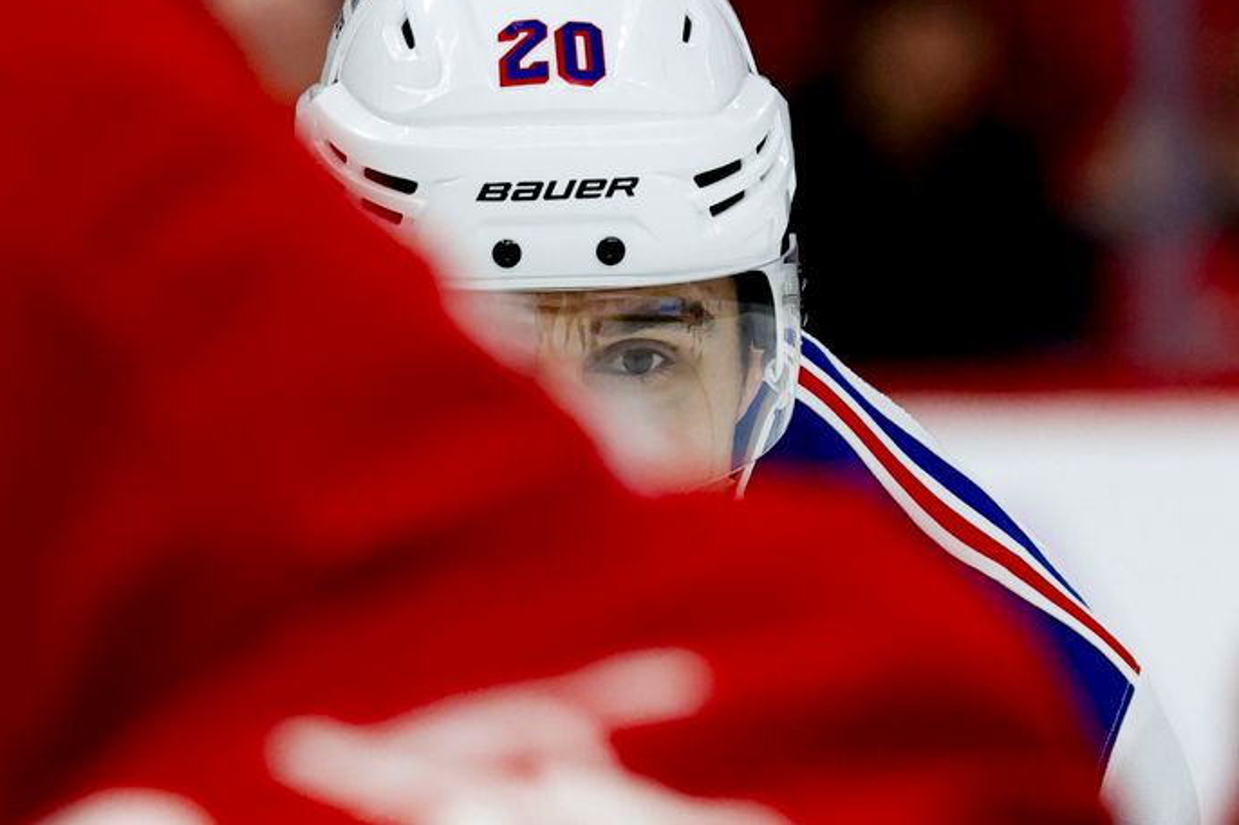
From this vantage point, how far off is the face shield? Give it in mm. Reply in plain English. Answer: Depth: 1514 mm.
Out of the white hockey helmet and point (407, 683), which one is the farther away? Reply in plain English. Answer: The white hockey helmet, it's more distant.
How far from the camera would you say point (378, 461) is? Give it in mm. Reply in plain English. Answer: Maybe 838 mm.
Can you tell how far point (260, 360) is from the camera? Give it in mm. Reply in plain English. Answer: Close to 831 mm.
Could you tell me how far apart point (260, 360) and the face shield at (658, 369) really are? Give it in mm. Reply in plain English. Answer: ~695 mm
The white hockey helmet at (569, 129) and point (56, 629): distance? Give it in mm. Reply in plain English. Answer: 699 mm
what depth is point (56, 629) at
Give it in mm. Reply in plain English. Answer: 830 mm.
